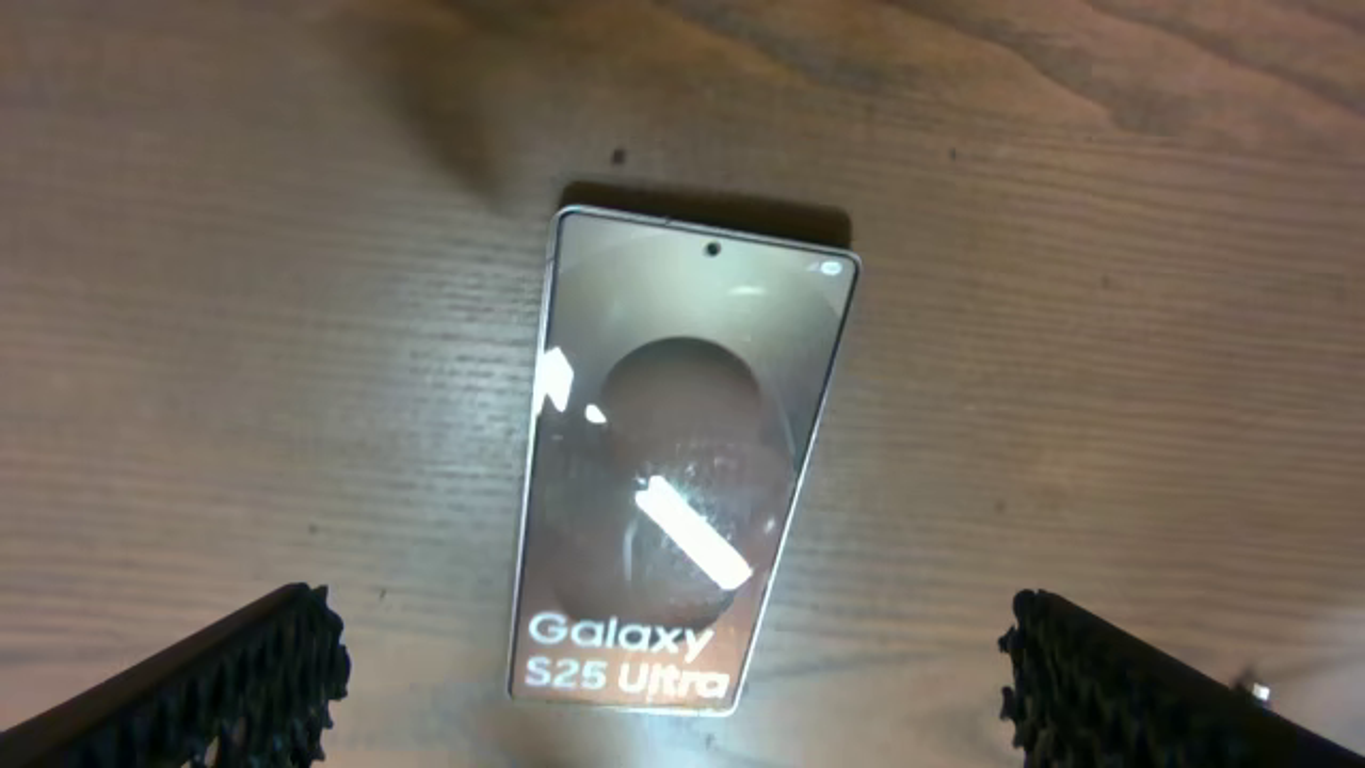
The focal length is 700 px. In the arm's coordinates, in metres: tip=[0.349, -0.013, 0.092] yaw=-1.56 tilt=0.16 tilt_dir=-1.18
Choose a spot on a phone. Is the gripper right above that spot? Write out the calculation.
Phone: pixel (694, 312)
Where the gripper would land: (631, 376)
Gap right in the picture ≈ 0.016 m
Gap up in the picture ≈ 0.017 m
Picture right, in the arm's axes = (cos(yaw), sin(yaw)) = (cos(-1.56), sin(-1.56)) = (0.011, -1.000)
Picture up, in the arm's axes = (-sin(yaw), cos(yaw)) = (1.000, 0.011)
Move = gap right · picture right + gap up · picture up = 0.016 · (0.011, -1.000) + 0.017 · (1.000, 0.011) = (0.017, -0.016) m
New position = tip + move = (0.349, -0.013) + (0.017, -0.016) = (0.366, -0.029) m
Distance to move = √(0.017² + (-0.016)²) = 0.023 m
Lined up (within 0.02 m)? 0.023 ≥ 0.02, so no
